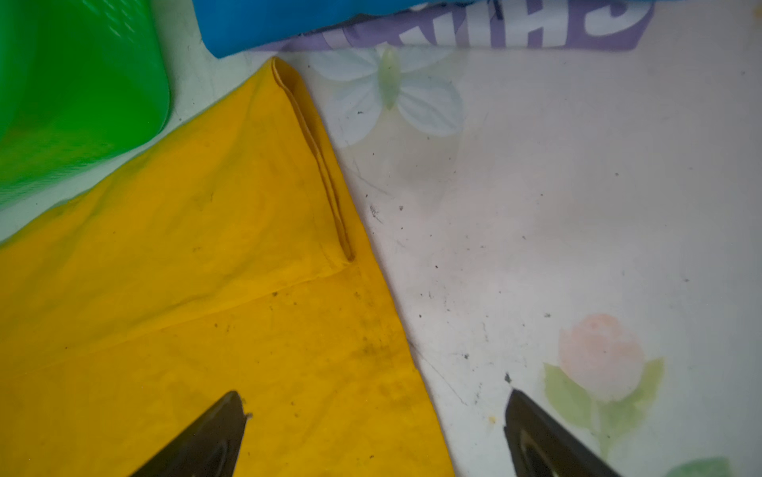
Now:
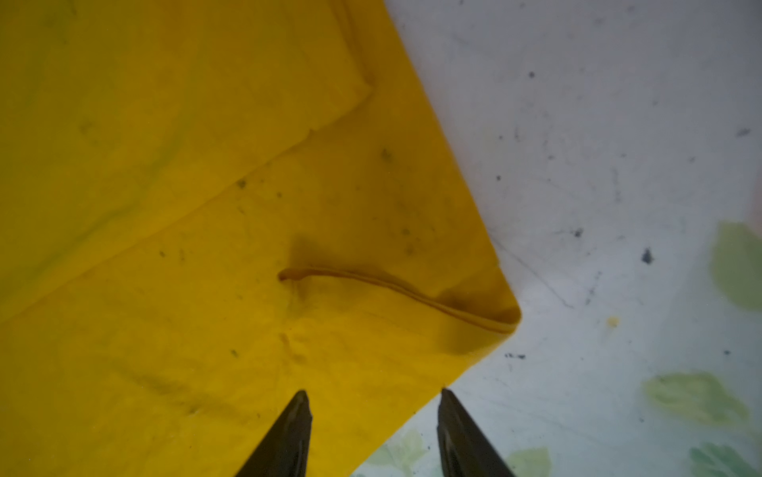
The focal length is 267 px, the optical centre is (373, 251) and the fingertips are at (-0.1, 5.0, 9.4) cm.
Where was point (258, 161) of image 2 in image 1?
[286, 284]
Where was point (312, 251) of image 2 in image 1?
[307, 339]
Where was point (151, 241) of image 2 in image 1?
[211, 317]
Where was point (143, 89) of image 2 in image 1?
[234, 238]
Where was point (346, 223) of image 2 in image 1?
[331, 327]
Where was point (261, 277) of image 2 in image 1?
[274, 351]
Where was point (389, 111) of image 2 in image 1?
[361, 273]
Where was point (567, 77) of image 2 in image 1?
[454, 271]
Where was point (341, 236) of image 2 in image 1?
[326, 333]
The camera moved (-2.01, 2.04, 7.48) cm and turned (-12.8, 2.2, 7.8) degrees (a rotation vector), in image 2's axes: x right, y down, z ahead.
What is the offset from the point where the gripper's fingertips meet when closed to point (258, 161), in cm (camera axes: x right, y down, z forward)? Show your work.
In image 1: (286, 284)
Lens distortion: small, but non-square pixels can throw off triangulation
Depth ≈ 10.0 cm
Right of the camera ≈ -4.3 cm
Down from the camera ≈ -3.2 cm
From the fingertips = (right, down, depth) − fingertips = (-4.3, -3.2, 10.0) − (-0.1, 5.0, 9.4) = (-4.2, -8.2, 0.6) cm
Between the fingers? no
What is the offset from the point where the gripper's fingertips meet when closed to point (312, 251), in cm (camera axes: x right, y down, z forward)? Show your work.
In image 1: (307, 339)
Lens distortion: small, but non-square pixels can throw off triangulation
Depth ≈ 11.0 cm
Right of the camera = (x − centre x) × depth / focal length = (312 − 373) × 11.0 / 267 = -2.5 cm
Down from the camera = (y − centre y) × depth / focal length = (251 − 251) × 11.0 / 267 = 0.0 cm
From the fingertips = (right, down, depth) − fingertips = (-2.5, 0.0, 11.0) − (-0.1, 5.0, 9.4) = (-2.4, -5.0, 1.6) cm
Between the fingers? no
